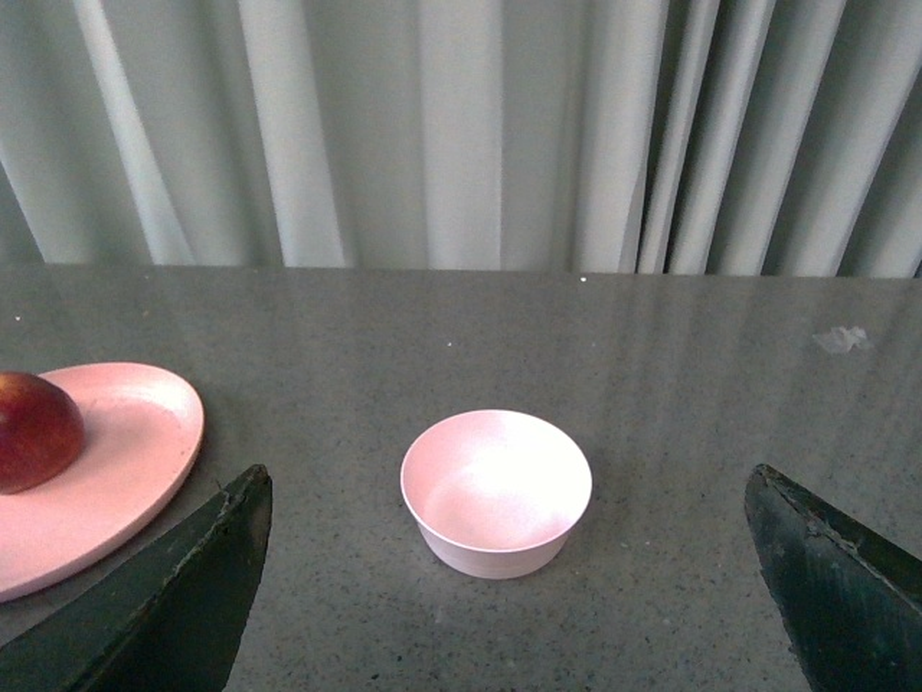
<question>If the apple were pushed directly toward the centre of the photo, which way would it move in the image, left or right?</question>
<answer>right</answer>
<question>Suppose a sheet of paper hides the photo's left half. Would most of the apple be hidden?</question>
<answer>yes</answer>
